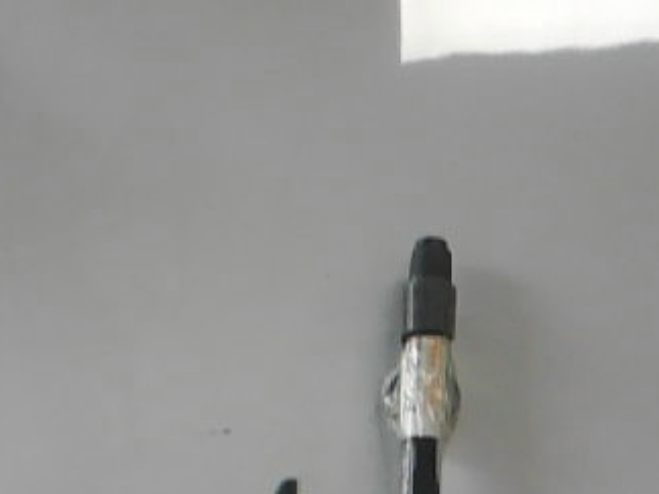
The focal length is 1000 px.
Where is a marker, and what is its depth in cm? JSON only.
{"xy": [420, 391], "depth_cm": 36.6}
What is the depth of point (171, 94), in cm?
42.8
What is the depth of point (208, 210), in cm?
41.4
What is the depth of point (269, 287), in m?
0.41
